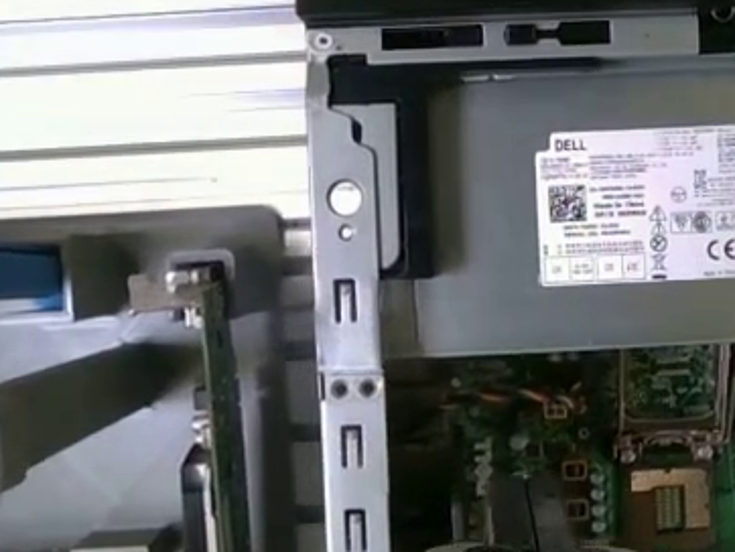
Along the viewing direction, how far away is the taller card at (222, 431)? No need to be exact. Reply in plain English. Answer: It's about 13 in away.
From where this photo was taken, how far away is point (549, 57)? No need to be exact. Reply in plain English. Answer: Close to 8 in.
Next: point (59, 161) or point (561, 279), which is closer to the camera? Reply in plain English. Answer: Pretty sure it's point (561, 279).
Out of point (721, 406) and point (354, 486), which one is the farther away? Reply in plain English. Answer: Point (721, 406).
